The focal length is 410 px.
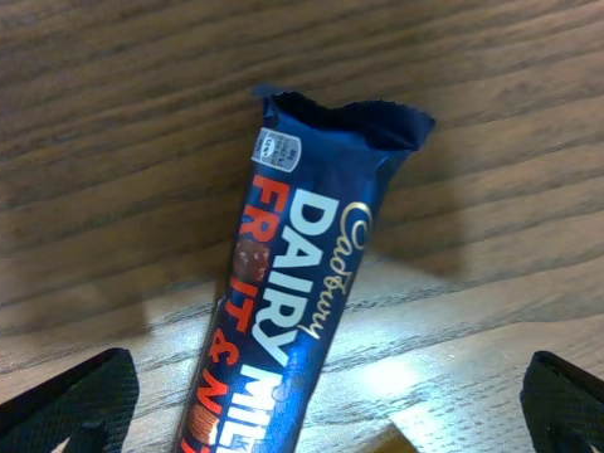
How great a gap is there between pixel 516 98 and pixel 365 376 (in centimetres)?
8.9

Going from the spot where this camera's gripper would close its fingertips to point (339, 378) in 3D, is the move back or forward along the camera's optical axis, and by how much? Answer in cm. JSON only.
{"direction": "forward", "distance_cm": 2.5}

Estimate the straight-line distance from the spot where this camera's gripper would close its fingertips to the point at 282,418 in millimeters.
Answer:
16

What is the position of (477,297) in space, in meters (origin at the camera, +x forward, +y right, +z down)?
(0.118, 0.052, 0.021)

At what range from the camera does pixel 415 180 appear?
0.11 meters

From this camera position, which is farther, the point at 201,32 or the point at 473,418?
the point at 473,418

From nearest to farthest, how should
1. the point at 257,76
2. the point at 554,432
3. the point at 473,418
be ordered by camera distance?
1. the point at 554,432
2. the point at 257,76
3. the point at 473,418

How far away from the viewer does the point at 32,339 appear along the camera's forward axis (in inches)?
4.34

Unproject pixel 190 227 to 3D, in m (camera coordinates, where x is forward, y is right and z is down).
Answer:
(0.107, -0.028, 0.000)

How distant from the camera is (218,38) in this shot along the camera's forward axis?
98 millimetres

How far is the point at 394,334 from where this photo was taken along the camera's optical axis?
118mm

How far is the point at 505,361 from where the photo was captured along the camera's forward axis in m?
0.12

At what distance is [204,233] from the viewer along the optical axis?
0.11 meters

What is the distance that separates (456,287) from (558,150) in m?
0.05

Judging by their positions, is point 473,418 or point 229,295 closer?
point 229,295

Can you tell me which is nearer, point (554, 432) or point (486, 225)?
point (554, 432)

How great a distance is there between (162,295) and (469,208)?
3.42 inches

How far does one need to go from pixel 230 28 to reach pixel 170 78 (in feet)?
0.06

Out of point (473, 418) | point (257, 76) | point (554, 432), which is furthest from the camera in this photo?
point (473, 418)

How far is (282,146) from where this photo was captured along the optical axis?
88mm

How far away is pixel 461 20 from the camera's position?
10.1 centimetres

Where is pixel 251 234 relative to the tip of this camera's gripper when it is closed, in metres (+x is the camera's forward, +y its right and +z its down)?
(-0.003, -0.016, -0.032)

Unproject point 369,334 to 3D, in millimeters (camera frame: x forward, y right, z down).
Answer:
(118, 20, 31)

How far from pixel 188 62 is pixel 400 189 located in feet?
0.20

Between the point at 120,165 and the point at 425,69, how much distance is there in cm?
8.0

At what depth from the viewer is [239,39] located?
0.10 metres

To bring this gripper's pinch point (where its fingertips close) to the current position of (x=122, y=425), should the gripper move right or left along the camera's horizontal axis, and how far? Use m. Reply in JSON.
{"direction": "left", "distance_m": 0.045}
